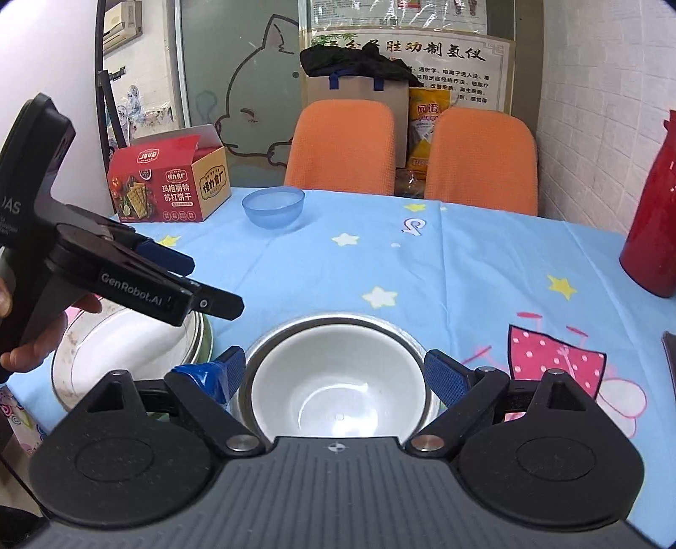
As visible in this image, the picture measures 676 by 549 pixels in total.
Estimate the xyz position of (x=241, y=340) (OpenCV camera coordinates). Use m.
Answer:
(-0.096, 0.065, 0.300)

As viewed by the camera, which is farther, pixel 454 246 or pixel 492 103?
pixel 492 103

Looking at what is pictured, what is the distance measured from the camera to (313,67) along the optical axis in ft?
3.555

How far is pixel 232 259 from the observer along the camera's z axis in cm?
42.0

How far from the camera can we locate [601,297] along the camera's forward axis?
32.1 centimetres

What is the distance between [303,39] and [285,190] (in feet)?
3.755

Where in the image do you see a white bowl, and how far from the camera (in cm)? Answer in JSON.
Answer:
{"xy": [338, 397], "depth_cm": 23.8}

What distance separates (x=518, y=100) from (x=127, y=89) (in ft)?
7.657

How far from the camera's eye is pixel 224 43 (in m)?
1.267

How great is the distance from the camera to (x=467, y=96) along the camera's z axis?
113.7 cm

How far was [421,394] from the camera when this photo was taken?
0.192 m

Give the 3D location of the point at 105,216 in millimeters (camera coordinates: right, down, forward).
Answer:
(-689, -174, 741)

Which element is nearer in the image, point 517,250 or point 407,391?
point 407,391

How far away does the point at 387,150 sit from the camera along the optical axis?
89.4 centimetres

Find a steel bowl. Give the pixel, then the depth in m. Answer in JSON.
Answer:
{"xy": [338, 323], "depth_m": 0.250}

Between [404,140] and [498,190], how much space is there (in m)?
0.451

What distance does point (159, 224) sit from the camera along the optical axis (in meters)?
0.528

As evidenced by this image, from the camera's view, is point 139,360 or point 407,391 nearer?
point 407,391

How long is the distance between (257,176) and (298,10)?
94.6 cm
